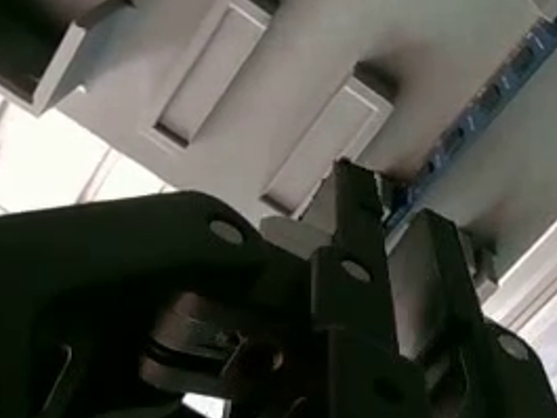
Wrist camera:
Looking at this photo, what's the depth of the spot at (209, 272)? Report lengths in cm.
Estimated at 10.9 centimeters.

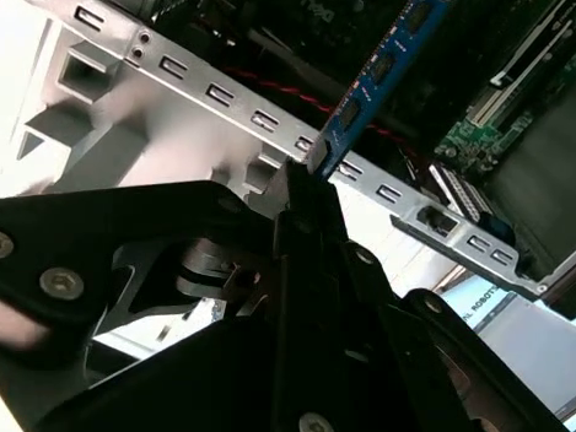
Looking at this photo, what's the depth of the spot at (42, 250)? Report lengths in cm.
Estimated at 7.9 centimeters.

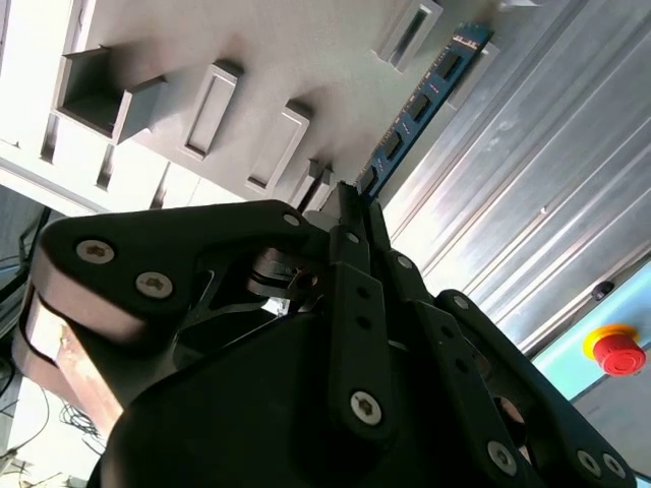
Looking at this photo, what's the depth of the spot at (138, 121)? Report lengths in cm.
Estimated at 23.7 centimeters.

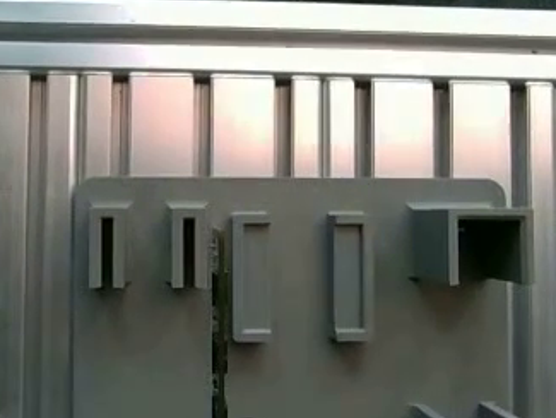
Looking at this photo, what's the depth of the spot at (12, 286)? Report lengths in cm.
Estimated at 30.8 centimeters.

